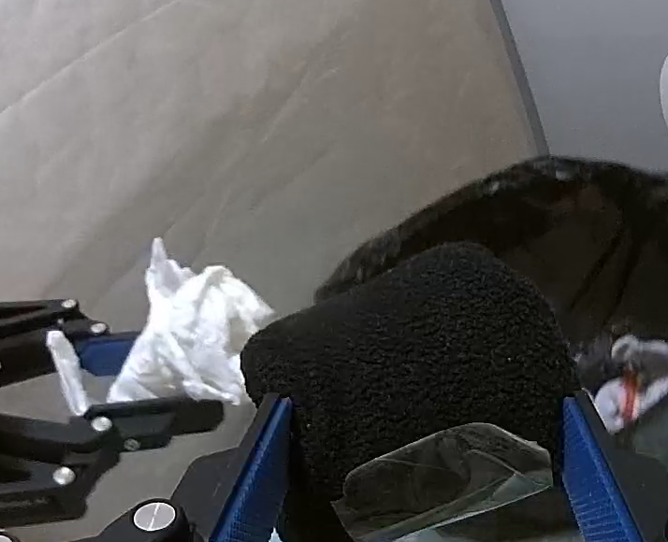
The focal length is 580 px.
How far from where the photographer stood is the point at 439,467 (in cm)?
11.2

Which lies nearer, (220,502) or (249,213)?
(220,502)

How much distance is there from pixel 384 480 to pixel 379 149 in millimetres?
646

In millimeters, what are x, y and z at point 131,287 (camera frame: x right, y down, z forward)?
(-186, 15, 505)

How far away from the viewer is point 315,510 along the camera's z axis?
0.117 meters

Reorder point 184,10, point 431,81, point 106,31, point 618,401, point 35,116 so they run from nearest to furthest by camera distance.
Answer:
point 618,401
point 35,116
point 106,31
point 184,10
point 431,81

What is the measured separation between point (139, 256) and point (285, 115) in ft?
0.743

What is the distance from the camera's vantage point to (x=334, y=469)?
4.45 inches

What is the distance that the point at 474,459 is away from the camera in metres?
0.111

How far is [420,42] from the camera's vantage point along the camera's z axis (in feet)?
2.523

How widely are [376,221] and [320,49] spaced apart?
22.9 centimetres

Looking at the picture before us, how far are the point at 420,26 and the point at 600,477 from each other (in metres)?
0.789

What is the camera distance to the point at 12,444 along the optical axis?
179 mm

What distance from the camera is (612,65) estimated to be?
3.819 ft

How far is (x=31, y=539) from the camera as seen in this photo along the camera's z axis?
0.429 m

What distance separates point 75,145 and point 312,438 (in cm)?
44.2

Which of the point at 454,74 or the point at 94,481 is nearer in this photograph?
the point at 94,481

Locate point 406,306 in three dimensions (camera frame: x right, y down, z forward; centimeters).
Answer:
(1.6, 0.8, 12.8)

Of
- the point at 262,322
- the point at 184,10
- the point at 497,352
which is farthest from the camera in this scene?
the point at 184,10

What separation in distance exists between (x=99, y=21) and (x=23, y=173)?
0.160 m

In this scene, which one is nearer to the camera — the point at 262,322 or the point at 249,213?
the point at 262,322

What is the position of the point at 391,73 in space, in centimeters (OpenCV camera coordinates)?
(7.2, -26.2, 72.9)

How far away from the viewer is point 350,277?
14.87 inches
